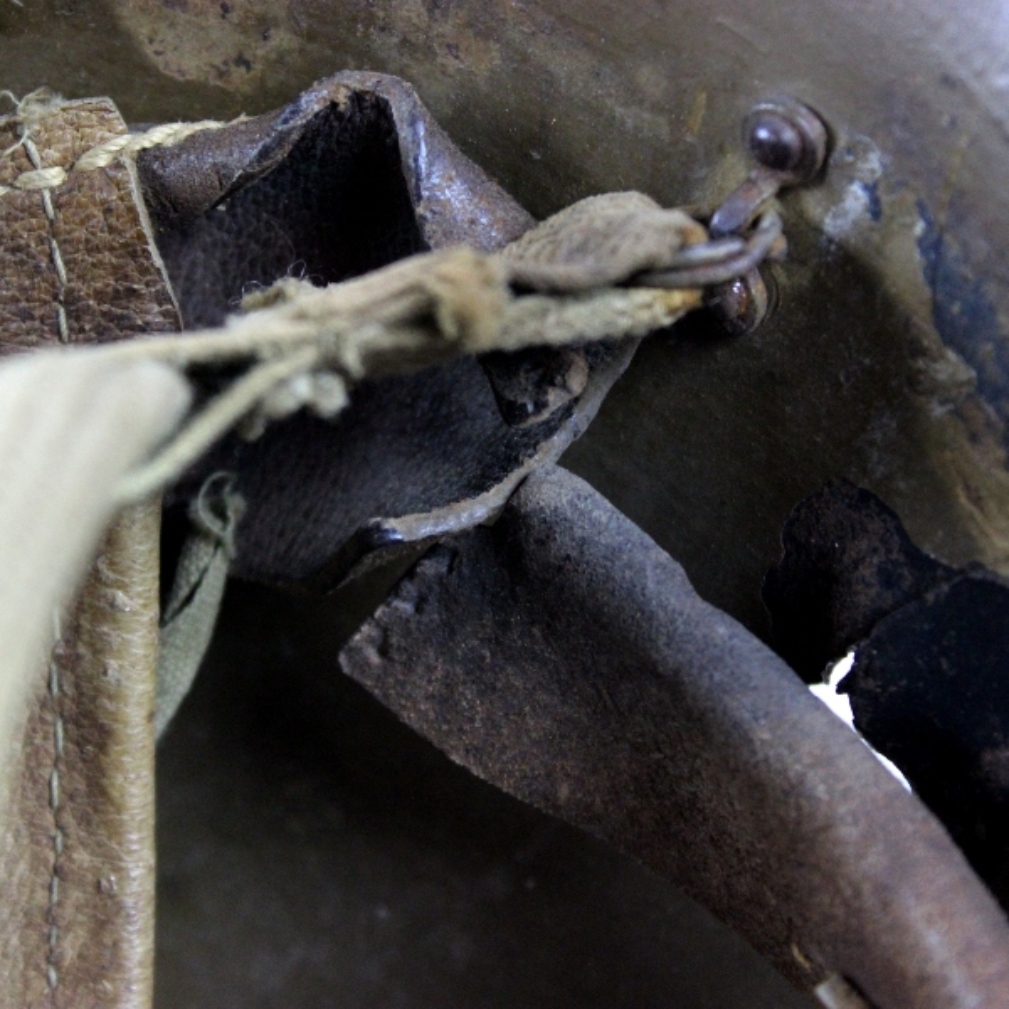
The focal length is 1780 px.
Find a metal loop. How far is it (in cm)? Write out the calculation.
Pixel: (720, 258)
Edge pixels: (636, 286), (782, 232)
Size in pixels = √((782 - 636)² + (286 - 232)²) = 156 px
Physical size ≈ 1.7 cm
Depth = focal length · physical size / size in pixels = 1780 · 1.7 / 156 = 19.4 cm
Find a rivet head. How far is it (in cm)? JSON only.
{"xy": [787, 138], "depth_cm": 19.3}
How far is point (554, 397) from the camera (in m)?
0.205
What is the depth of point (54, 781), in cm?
21.7
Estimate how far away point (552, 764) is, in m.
0.216
